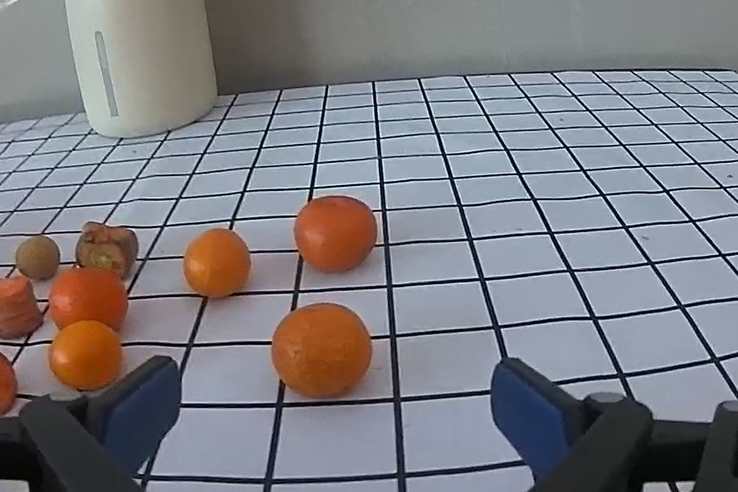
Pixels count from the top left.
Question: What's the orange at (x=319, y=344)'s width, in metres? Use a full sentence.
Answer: From the image, the width of the orange at (x=319, y=344) is estimated at 0.039 m.

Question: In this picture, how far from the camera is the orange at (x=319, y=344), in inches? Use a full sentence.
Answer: Looking through the camera, the orange at (x=319, y=344) is about 9.1 in away.

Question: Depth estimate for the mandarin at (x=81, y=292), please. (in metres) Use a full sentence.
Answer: The mandarin at (x=81, y=292) is at a depth of 0.273 m.

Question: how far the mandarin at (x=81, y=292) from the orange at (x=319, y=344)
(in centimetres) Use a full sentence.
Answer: Between the mandarin at (x=81, y=292) and the orange at (x=319, y=344), the distance is 12.3 cm.

